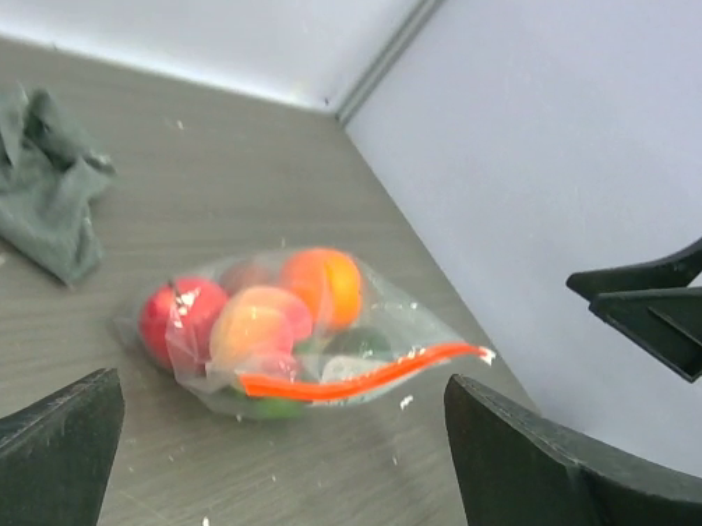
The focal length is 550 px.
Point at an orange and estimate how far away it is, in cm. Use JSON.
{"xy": [323, 276], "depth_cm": 44.7}
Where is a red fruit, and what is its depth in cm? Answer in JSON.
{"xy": [176, 317], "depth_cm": 42.9}
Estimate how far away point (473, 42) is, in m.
0.878
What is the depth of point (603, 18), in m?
0.750
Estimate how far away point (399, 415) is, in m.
0.624
